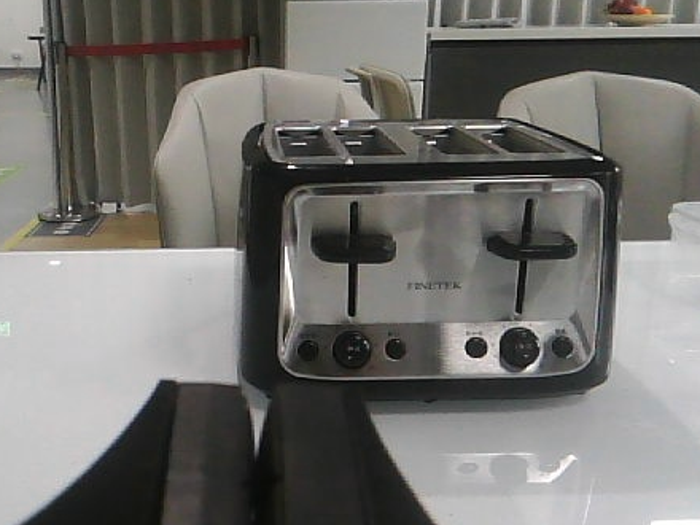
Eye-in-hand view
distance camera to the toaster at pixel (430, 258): 52.3 centimeters
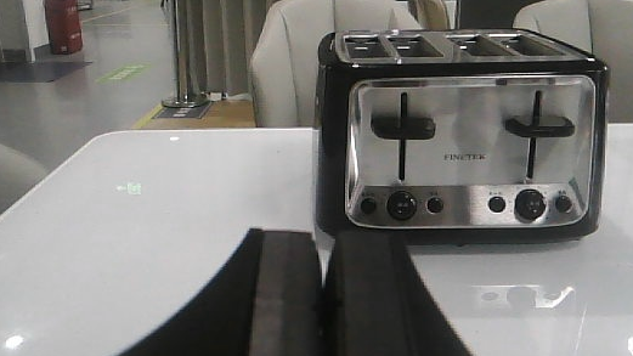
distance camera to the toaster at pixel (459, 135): 52.2 centimeters
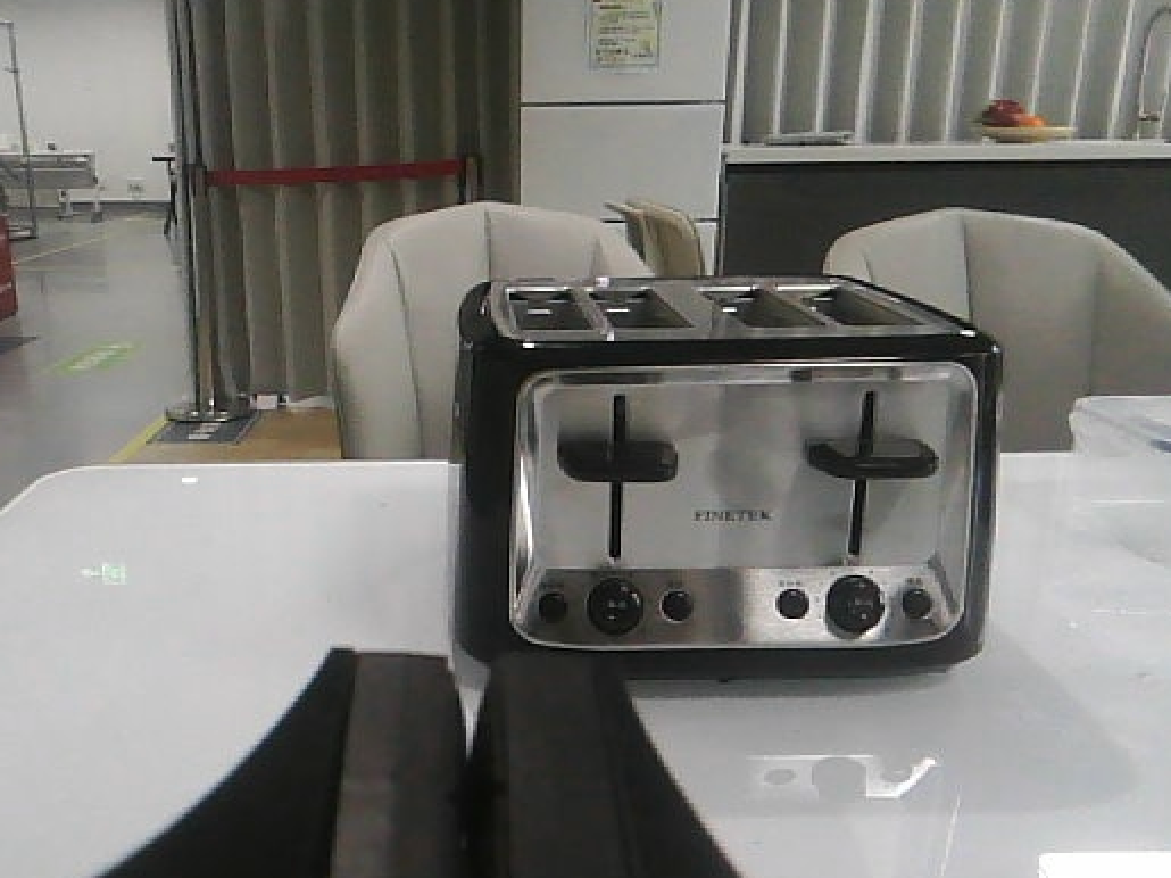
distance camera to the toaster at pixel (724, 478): 52.3 centimeters
